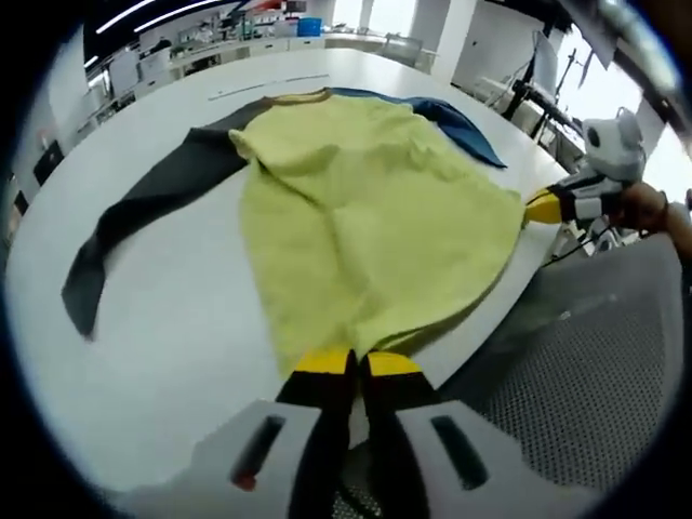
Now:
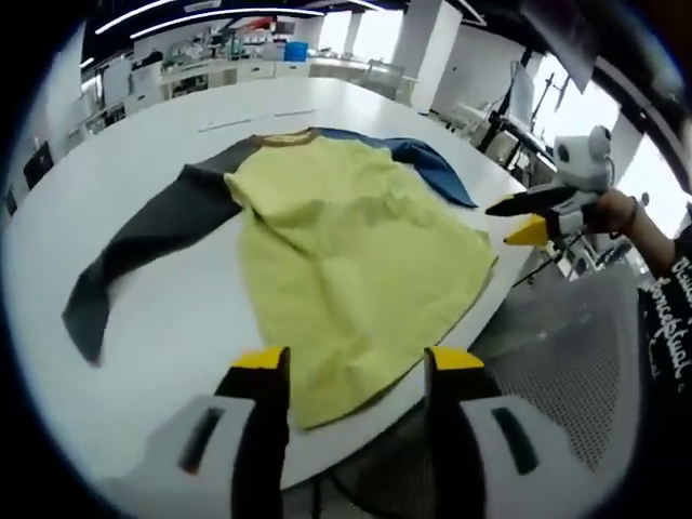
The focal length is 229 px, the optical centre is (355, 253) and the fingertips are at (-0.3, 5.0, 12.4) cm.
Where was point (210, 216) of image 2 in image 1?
[214, 173]
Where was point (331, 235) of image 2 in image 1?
[344, 182]
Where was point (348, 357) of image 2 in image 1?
[358, 319]
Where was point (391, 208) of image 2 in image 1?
[414, 158]
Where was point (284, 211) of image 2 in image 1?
[293, 159]
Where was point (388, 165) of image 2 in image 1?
[409, 117]
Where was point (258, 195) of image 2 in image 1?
[265, 147]
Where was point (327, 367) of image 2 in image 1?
[334, 330]
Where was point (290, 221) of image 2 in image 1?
[298, 169]
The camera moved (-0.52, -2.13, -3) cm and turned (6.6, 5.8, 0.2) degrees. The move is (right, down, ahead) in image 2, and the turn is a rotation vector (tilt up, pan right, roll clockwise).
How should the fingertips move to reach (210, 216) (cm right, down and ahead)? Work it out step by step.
Same point in image 1: (214, 173)
Lens distortion: too large to triangulate
Depth by eye ~ 22.2 cm
Right of the camera ~ -16.6 cm
Down from the camera ~ -4.2 cm
From the fingertips = (right, down, depth) - fingertips = (-16.6, -4.2, 22.2) - (-0.3, 5.0, 12.4) = (-16.3, -9.2, 9.8) cm
Between the fingers? no
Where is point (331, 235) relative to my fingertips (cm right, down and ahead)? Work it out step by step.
Same point in image 1: (344, 182)
Lens distortion: too large to triangulate
Depth by eye ~ 23.5 cm
Right of the camera = (x - centre x) * depth / focal length = (331 - 355) * 23.5 / 229 = -2.5 cm
Down from the camera = (y - centre y) * depth / focal length = (235 - 253) * 23.5 / 229 = -1.8 cm
From the fingertips = (right, down, depth) - fingertips = (-2.5, -1.8, 23.5) - (-0.3, 5.0, 12.4) = (-2.2, -6.8, 11.1) cm
Between the fingers? no
